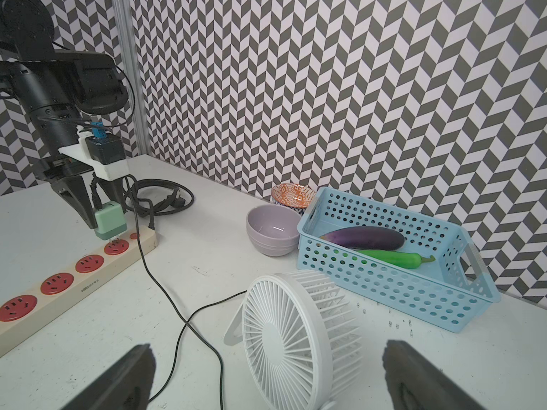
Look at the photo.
Query: Straight-line distance, gripper fingertips to the cream power strip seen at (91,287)? Use a full sentence.
Result: The separation between the fingertips and the cream power strip measures 361 mm.
